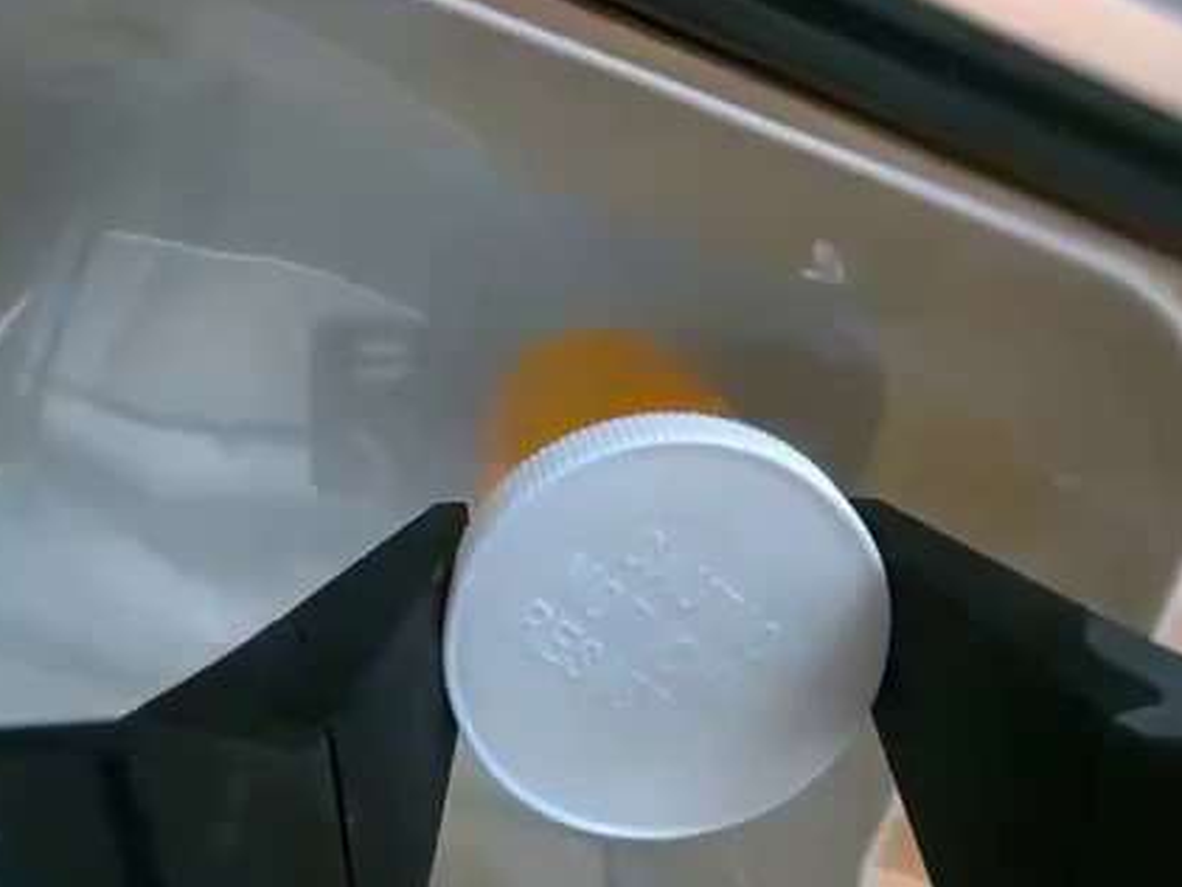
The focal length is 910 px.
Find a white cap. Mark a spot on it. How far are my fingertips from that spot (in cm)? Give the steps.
Where the fingertips would meet: pixel (670, 539), depth: about 10.9 cm
White cap: pixel (666, 618), depth: about 8.6 cm
Forward = object depth - fingertip depth = 8.6 - 10.9 = -2.3 cm
Right of the fingertips: about -0.3 cm
Down from the fingertips: about 0.4 cm
Distance = sqrt(forward^2 + right^2 + down^2) = sqrt((-2.3)^2 + (-0.3)^2 + 0.4^2) = 2.4 cm
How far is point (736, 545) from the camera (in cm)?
8.5
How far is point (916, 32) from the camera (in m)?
0.169
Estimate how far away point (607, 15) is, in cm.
16.6
